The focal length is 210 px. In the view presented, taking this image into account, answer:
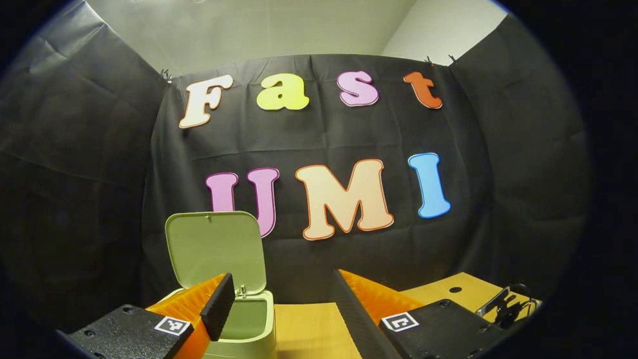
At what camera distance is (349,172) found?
75.4 cm

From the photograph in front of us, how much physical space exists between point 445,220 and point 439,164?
0.261 m

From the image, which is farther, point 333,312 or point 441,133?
point 441,133

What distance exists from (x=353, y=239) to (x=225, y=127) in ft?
2.338

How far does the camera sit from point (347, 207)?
727 millimetres

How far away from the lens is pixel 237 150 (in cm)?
74.6

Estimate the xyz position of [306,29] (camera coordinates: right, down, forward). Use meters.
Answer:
(-0.029, -1.702, 1.542)

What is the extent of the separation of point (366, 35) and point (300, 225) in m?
2.211

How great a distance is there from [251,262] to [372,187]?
53.8cm

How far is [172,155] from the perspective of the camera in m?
0.731

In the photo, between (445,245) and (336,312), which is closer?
(336,312)

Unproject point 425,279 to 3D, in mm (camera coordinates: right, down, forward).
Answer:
(477, 469, 698)

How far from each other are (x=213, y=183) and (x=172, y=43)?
203.3 centimetres

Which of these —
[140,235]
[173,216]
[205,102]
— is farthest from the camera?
[205,102]

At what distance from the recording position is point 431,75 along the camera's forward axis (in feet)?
2.871

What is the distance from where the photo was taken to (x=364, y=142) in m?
0.786

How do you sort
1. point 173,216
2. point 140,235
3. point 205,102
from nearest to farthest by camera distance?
point 173,216
point 140,235
point 205,102

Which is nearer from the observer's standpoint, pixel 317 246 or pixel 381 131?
pixel 317 246

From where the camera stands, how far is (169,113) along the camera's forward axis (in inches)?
30.01

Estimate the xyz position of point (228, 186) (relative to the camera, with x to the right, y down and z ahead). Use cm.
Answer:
(-33.6, 3.0, 71.8)

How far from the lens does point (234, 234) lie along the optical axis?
1.087ft

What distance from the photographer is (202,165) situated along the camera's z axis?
73.0 centimetres

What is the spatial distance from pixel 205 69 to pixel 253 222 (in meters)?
1.034
